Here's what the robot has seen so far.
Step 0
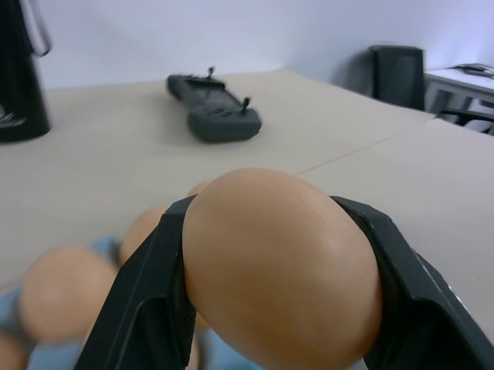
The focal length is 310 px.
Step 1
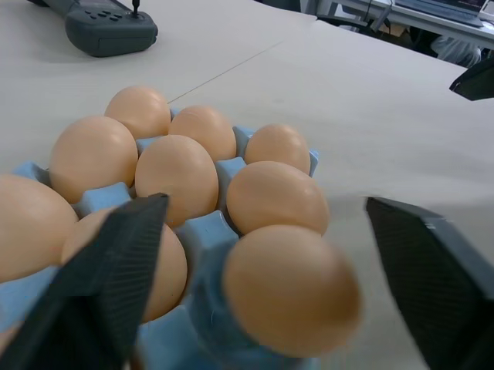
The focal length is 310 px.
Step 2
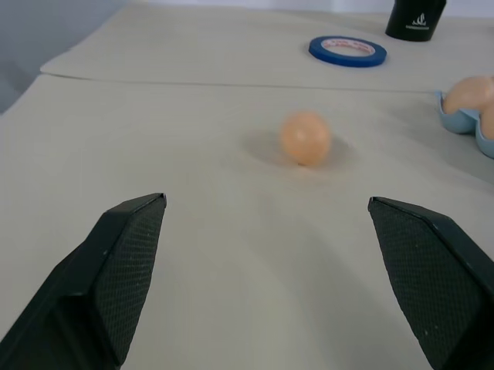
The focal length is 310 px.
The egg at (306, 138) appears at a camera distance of twenty-two centimetres.
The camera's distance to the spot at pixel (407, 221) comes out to eight centimetres.
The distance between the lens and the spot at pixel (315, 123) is twenty-two centimetres.
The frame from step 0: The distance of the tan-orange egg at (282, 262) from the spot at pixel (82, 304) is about eleven centimetres.
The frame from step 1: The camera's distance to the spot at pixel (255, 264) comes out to nine centimetres.
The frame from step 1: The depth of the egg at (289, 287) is eight centimetres.
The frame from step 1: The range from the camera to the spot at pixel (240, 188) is fourteen centimetres.
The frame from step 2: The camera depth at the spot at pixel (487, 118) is twenty-five centimetres.
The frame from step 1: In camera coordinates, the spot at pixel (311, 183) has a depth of fourteen centimetres.
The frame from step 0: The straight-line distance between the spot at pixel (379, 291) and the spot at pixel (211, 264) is three centimetres.
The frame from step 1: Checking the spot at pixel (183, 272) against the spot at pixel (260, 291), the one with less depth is the spot at pixel (260, 291).
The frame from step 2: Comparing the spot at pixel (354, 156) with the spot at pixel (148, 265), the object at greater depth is the spot at pixel (354, 156).
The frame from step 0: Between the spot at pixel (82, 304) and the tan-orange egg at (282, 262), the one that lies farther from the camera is the spot at pixel (82, 304).
